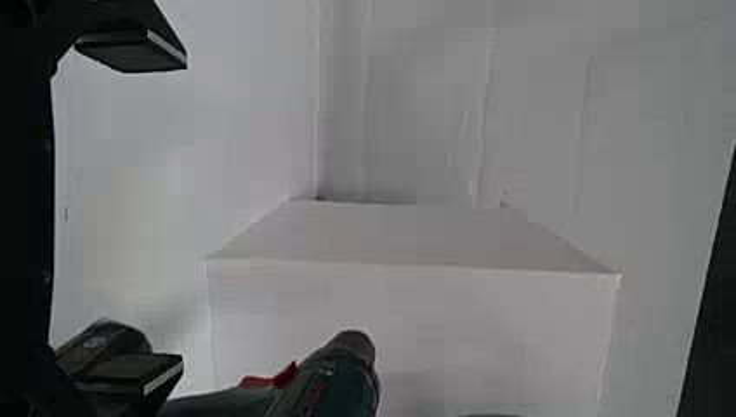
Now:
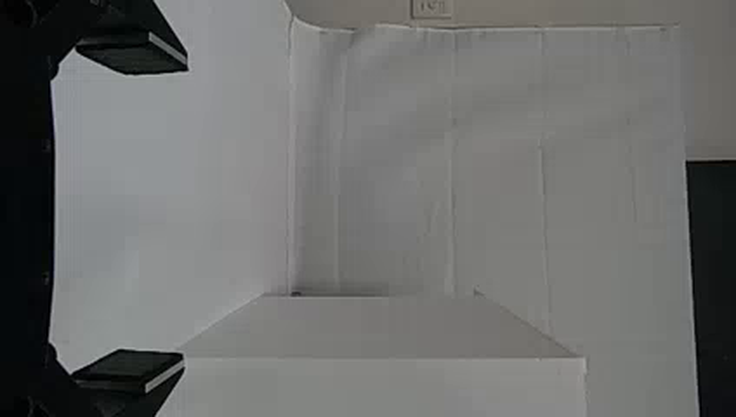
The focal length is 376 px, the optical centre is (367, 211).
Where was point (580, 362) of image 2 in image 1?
[615, 277]
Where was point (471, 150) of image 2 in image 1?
[510, 51]
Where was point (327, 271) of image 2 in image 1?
[350, 177]
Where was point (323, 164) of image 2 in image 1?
[348, 62]
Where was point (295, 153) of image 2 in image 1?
[318, 50]
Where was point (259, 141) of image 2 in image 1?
[282, 34]
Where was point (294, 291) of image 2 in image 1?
[318, 194]
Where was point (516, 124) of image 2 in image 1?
[565, 21]
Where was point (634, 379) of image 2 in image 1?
[642, 291]
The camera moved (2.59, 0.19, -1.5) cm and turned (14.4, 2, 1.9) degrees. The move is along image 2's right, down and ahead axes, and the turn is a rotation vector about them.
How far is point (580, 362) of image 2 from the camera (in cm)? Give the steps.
In image 1: (615, 277)
Lens distortion: small
Corrected for the turn = (615, 277) rotated by (-14.4, -2, -1.9) degrees = (618, 369)
Parallax in x = 618 − 580 = 38 px
Pixels from centre = 618 − 367 = 251 px
Depth = (focal length × move right − pixels from centre × move ahead) ÷ parallax = (376 × 2.59 − 251 × (-1.5)) ÷ 38 = (973.84 − (-376.5)) ÷ 38 = 1350.34 ÷ 38 = 35.5 cm
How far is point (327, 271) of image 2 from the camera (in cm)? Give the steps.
In image 1: (350, 177)
Lens distortion: small
Corrected for the turn = (350, 177) rotated by (-14.4, -2, -1.9) degrees = (337, 273)
Parallax in x = 337 − 327 = 10 px
Pixels from centre = 337 − 367 = -30 px
Depth = (focal length × move right − pixels from centre × move ahead) ÷ parallax = (376 × 2.59 − (-30) × (-1.5)) ÷ 10 = (973.84 − 45) ÷ 10 = 928.84 ÷ 10 = 92.9 cm
